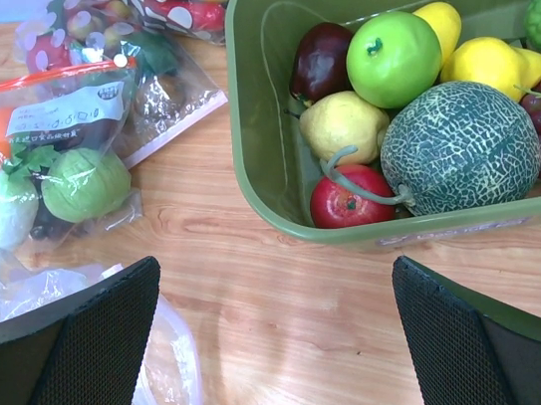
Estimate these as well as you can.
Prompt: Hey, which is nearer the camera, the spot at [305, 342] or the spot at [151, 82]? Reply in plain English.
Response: Pretty sure it's the spot at [305, 342].

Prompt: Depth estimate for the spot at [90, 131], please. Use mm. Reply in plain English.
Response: About 459 mm from the camera.

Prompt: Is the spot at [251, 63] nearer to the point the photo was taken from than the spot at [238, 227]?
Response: Yes.

